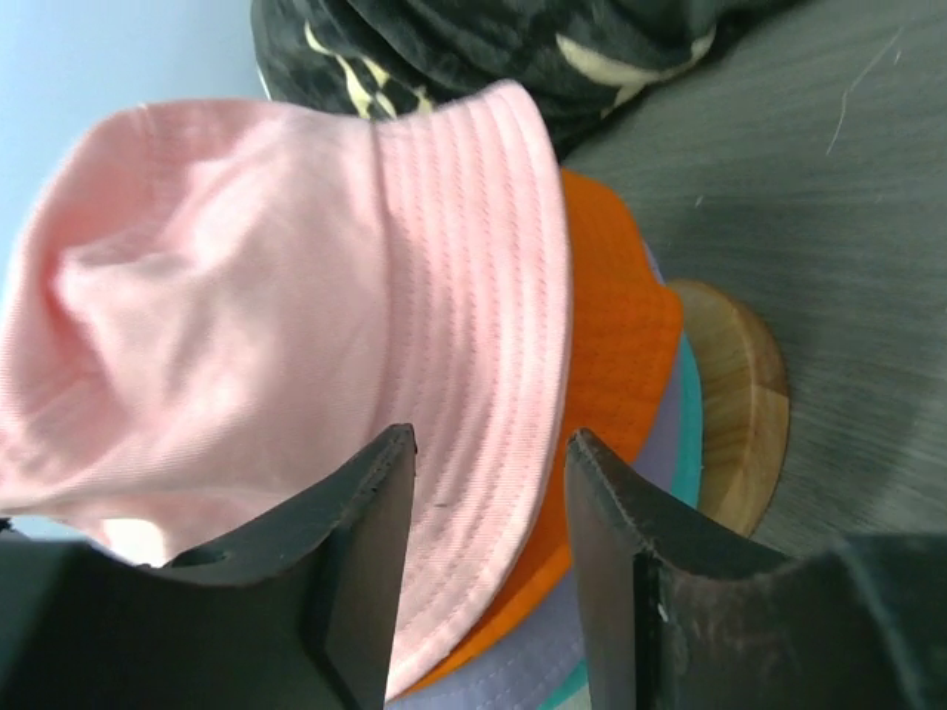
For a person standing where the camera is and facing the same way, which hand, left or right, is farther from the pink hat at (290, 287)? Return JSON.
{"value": "right"}

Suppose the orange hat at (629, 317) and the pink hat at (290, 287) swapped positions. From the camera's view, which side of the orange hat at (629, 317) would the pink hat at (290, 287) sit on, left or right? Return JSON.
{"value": "right"}

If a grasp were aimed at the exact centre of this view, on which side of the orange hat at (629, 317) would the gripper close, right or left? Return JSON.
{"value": "left"}

